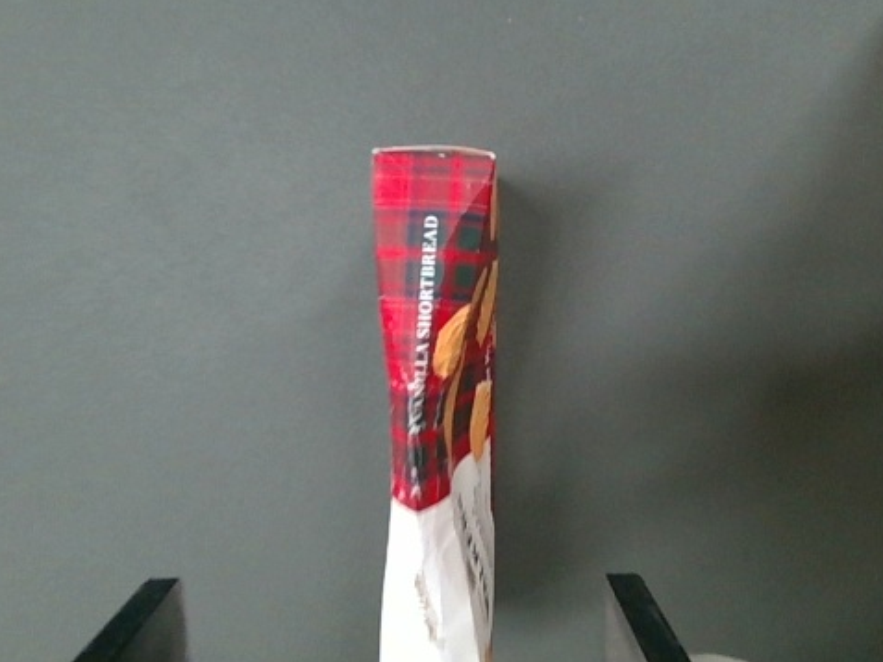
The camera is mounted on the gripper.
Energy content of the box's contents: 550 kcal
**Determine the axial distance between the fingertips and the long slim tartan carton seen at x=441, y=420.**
It's 0.081 m.

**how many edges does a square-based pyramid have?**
A square-based pyramid has eight edges.

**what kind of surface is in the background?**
a plain grey surface

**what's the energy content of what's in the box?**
550 kcal

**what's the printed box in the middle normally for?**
packaging shortbread

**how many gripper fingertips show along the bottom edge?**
two

